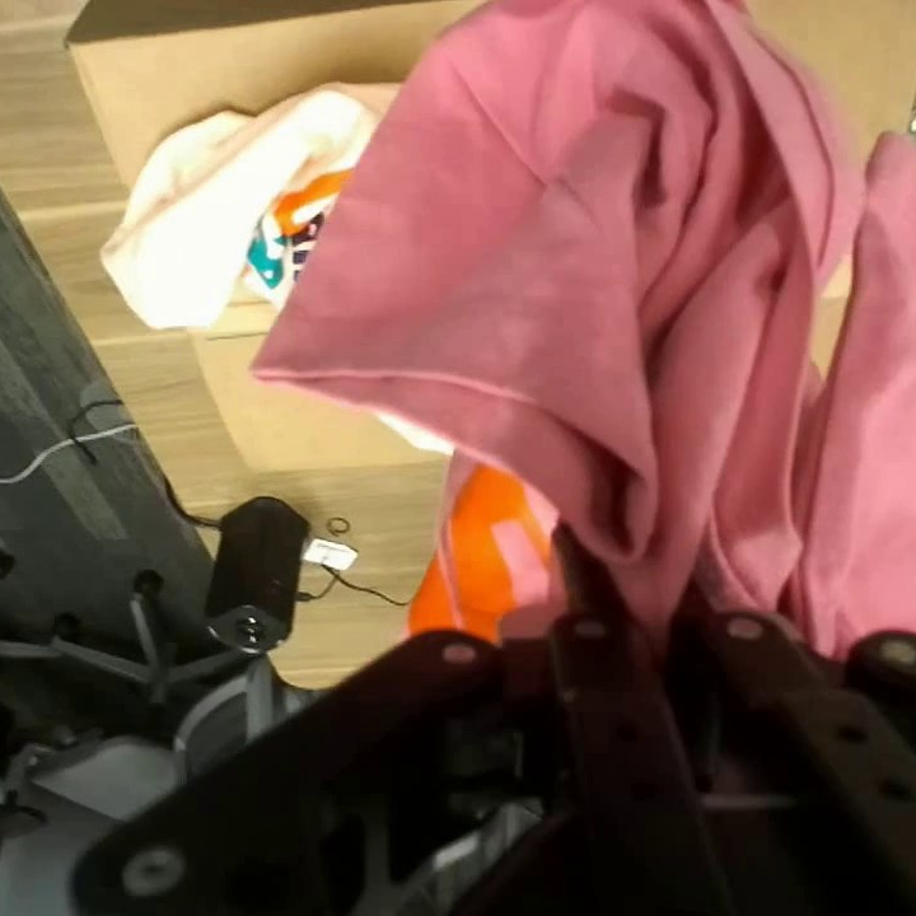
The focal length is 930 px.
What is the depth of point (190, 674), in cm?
284.2
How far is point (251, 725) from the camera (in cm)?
214.3
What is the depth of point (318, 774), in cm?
9.7
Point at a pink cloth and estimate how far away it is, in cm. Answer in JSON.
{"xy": [608, 201], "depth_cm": 15.7}
